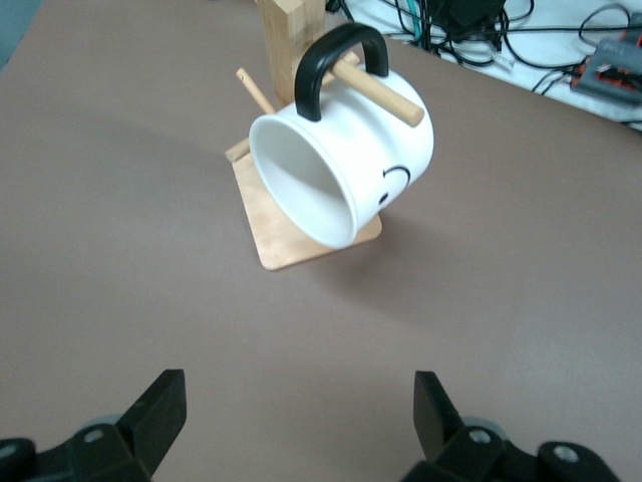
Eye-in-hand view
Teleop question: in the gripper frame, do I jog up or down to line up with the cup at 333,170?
Up.

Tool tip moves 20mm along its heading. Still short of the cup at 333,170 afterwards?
Yes.

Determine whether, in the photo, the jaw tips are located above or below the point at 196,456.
Above.

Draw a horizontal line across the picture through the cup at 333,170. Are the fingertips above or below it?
Below.

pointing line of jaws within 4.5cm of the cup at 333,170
No.

